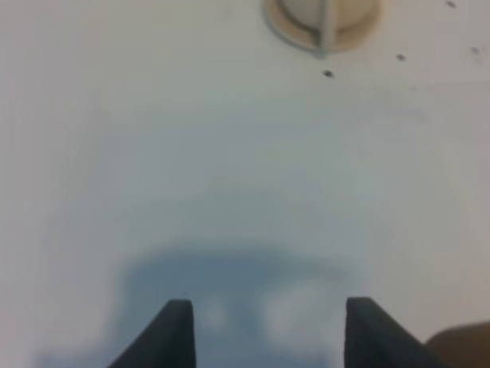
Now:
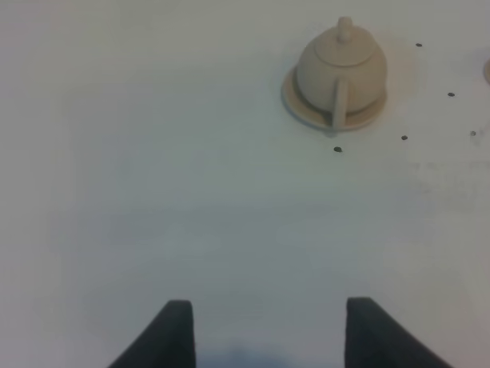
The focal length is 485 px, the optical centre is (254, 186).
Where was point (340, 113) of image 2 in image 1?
[330, 31]
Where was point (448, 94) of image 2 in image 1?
[447, 5]
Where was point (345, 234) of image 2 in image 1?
[337, 170]
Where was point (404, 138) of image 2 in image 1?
[400, 57]
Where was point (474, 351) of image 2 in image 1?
[471, 288]
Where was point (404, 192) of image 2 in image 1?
[400, 120]
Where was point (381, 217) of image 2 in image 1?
[375, 148]
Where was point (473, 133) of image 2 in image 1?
[475, 50]
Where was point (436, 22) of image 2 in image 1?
out of view
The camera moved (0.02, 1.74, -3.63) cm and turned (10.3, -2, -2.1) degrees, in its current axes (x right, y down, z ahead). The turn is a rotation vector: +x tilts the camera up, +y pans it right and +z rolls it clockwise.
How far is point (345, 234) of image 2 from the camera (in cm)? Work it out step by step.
In image 1: (337, 170)
Lens distortion: small
With the camera's turn undone = (337, 170) rotated by (-10.3, 2, 2.1) degrees = (355, 261)
Parallax in y = 261 - 234 = 27 px
Pixels from centre = 261 - 186 = 75 px
Depth = (focal length * move down - pixels from centre * move ahead) / parallax = (485 * 1.74 - 75 * (-3.63)) / 27 = (843.9 - (-272.25)) / 27 = 1116.15 / 27 = 41.3 cm
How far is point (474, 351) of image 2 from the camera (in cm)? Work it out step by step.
In image 1: (471, 288)
Lens distortion: small
With the camera's turn undone = (471, 288) rotated by (-10.3, 2, 2.1) degrees = (499, 395)
Parallax in y = 395 - 351 = 44 px
Pixels from centre = 395 - 186 = 209 px
Depth = (focal length * move down - pixels from centre * move ahead) / parallax = (485 * 1.74 - 209 * (-3.63)) / 44 = (843.9 - (-758.67)) / 44 = 1602.57 / 44 = 36.4 cm
